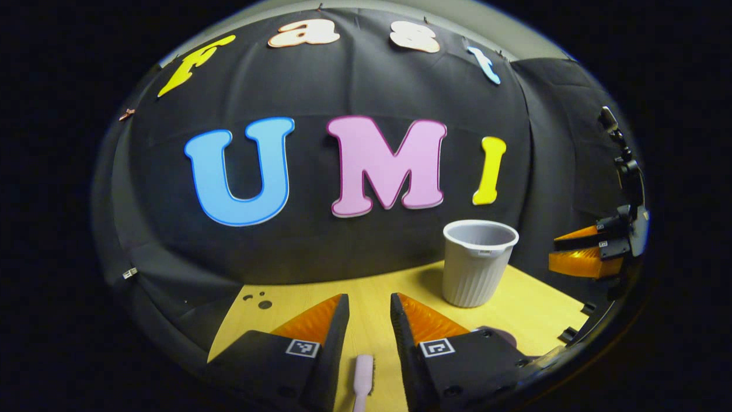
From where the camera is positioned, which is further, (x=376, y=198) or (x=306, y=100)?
(x=376, y=198)

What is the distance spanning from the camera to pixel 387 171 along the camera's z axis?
49.3cm

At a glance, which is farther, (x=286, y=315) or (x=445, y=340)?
(x=286, y=315)

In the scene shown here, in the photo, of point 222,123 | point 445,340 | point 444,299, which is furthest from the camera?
point 444,299

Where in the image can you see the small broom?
(362, 383)

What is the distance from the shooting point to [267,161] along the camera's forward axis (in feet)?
1.326

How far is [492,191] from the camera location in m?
0.616

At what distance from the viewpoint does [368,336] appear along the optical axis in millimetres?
360

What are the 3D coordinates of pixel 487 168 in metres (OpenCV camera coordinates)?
(0.456, -0.166, 0.581)

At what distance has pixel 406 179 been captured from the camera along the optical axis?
1.691 ft

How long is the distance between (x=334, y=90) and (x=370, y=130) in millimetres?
159

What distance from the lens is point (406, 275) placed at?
63.2 centimetres

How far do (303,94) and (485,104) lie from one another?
63.6cm

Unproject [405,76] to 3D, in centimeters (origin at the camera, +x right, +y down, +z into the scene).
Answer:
(11.7, -43.7, 42.1)

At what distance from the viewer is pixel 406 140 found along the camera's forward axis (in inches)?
18.85

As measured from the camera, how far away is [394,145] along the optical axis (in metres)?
0.475

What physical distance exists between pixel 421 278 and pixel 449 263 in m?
0.184

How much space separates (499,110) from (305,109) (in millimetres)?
732
